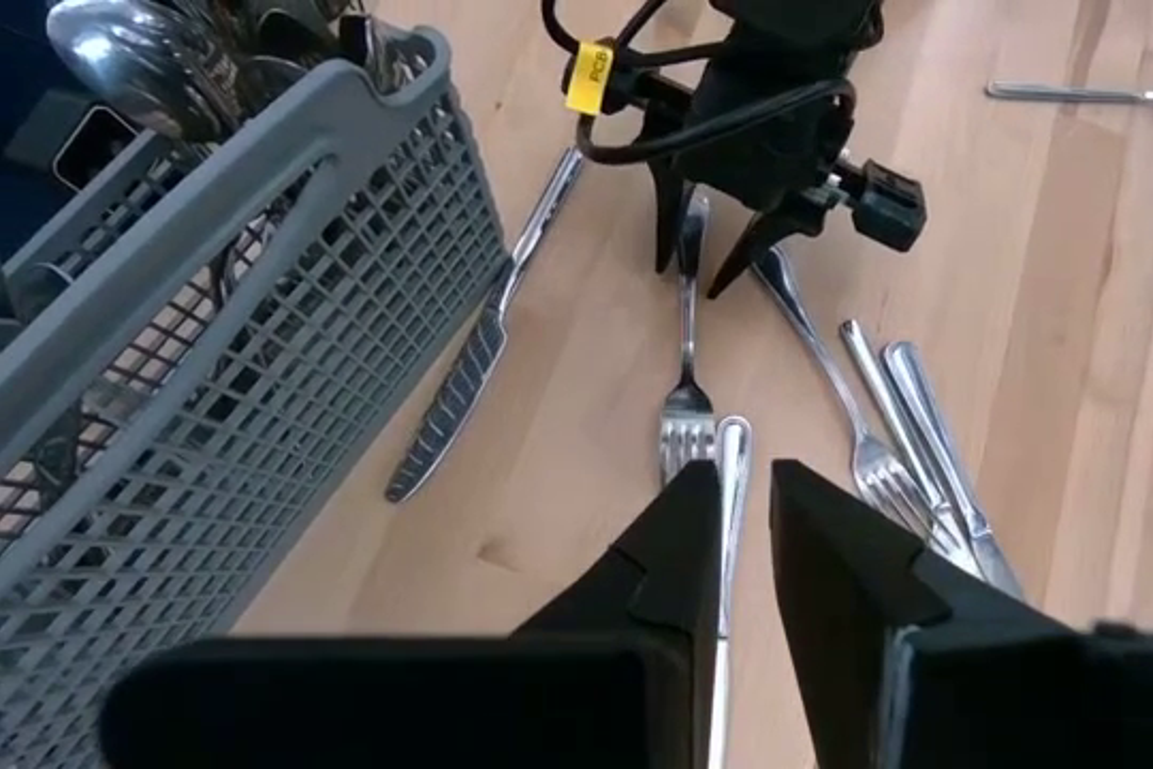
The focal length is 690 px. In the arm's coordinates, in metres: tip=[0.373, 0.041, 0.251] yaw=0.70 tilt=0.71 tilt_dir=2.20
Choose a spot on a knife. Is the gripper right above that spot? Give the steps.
Knife: pixel (472, 366)
Where the gripper would land: (664, 587)
Gap right in the image ≈ -0.103 m
Gap up in the image ≈ 0.110 m
Image right, in the arm's axes = (cos(yaw), sin(yaw)) = (cos(0.70), sin(0.70)) = (0.765, 0.644)
Image up, in the arm's axes = (-sin(yaw), cos(yaw)) = (-0.644, 0.765)
Move = gap right × image right + gap up × image up = -0.103 × (0.765, 0.644) + 0.110 × (-0.644, 0.765) = (-0.150, 0.018) m
Target = tip + move = (0.373, 0.041) + (-0.150, 0.018) = (0.223, 0.059) m
Length of the move = √((-0.150)² + 0.018²) = 0.151 m
Lined up (within 0.02 m)? 0.151 ≥ 0.02, so no
